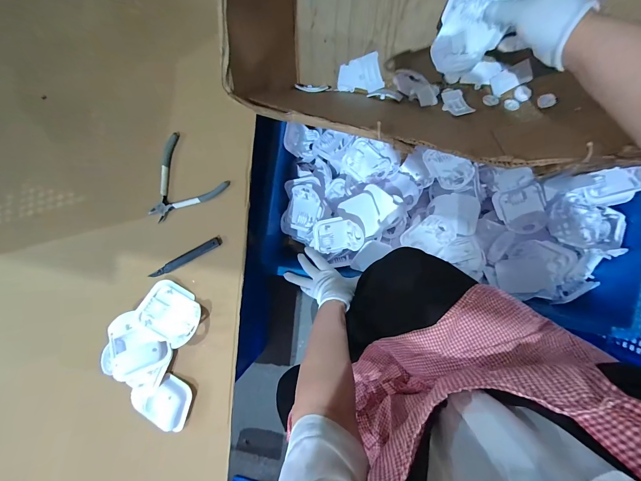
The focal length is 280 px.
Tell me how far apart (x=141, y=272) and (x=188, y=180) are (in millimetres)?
369

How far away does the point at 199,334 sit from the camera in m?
0.484

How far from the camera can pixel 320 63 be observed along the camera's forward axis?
54.0cm

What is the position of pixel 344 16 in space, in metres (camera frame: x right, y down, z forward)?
(0.043, -0.400, 0.493)

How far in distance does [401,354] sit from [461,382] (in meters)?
0.086

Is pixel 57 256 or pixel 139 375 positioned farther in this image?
pixel 57 256

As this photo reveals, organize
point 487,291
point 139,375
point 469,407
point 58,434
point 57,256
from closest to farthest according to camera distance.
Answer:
point 469,407
point 487,291
point 139,375
point 57,256
point 58,434

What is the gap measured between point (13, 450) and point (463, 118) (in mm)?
1159

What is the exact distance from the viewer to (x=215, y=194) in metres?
0.474

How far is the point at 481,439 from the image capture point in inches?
9.03

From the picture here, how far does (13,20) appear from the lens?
0.432 metres

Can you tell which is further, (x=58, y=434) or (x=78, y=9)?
(x=58, y=434)

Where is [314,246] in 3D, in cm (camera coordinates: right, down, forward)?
(-1.4, 1.4, 61.1)

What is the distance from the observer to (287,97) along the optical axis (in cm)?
57.7

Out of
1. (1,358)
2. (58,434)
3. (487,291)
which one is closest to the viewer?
(487,291)

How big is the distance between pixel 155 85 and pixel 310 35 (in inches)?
12.71

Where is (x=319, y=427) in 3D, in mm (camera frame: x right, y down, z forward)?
(-1, 199, 294)

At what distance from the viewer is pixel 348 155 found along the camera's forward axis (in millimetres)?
657

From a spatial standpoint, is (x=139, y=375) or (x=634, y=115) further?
(x=139, y=375)

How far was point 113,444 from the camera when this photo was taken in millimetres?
912

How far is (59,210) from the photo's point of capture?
1.777ft

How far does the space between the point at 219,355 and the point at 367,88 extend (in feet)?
1.885

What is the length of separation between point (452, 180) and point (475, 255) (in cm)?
17.6
